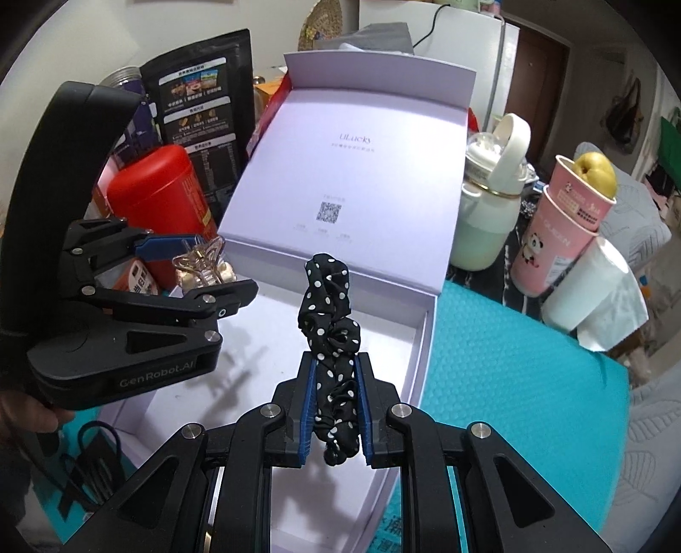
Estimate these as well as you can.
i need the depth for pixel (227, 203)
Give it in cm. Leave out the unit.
31.5

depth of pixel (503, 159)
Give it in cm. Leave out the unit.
17.8

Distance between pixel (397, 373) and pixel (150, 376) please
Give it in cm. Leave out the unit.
19.4

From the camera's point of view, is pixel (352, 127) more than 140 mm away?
yes

